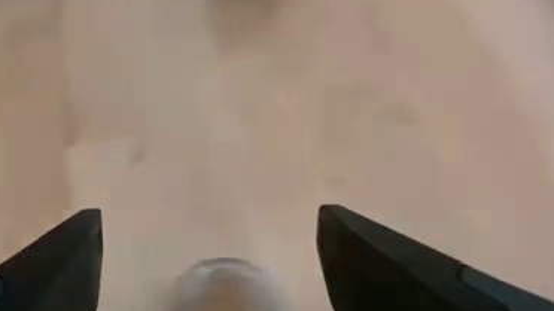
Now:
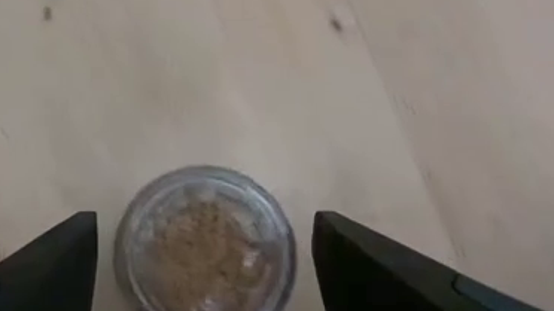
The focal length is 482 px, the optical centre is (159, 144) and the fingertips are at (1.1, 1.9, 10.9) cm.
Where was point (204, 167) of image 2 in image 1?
[230, 259]
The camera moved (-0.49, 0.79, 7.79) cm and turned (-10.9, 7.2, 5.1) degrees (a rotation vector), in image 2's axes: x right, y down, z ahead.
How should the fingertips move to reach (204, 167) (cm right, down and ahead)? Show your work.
Match in image 1: (230, 259)
Lens distortion: small
Corrected for the turn = (230, 259) rotated by (10.9, -7.2, -5.1) degrees = (173, 161)
Parallax in x = 173 - 204 = -31 px
Pixels from centre = 173 - 159 = 14 px
Depth = (focal length * move right - pixels from centre * move ahead) / parallax = (482 * (-0.49) - 14 * 7.79) / (-31) = (-236.18 - 109.06) / (-31) = -345.24 / (-31) = 11.1 cm
Right of the camera = (x - centre x) * depth / focal length = (204 - 159) * 11.1 / 482 = 1.0 cm
Down from the camera = (y - centre y) * depth / focal length = (167 - 144) * 11.1 / 482 = 0.5 cm
Offset = (right, down, depth) - fingertips = (1.0, 0.5, 11.1) - (1.1, 1.9, 10.9) = (-0.1, -1.4, 0.2) cm
Is that point where the fingertips would close? maybe
